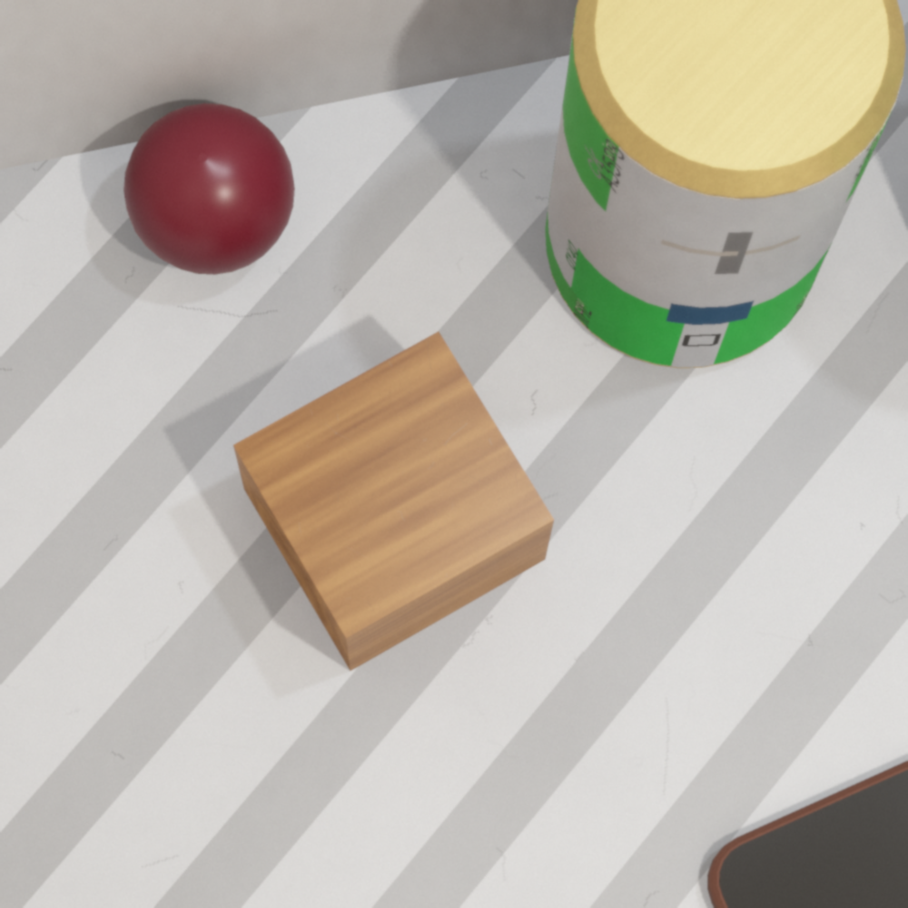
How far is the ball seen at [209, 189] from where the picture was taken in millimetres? 599
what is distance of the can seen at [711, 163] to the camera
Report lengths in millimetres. 513
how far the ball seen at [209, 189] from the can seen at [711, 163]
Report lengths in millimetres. 136
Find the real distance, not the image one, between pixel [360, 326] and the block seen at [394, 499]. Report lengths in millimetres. 66
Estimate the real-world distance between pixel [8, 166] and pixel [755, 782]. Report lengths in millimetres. 231
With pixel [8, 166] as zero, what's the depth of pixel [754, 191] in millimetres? -125
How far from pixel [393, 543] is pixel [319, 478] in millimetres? 22
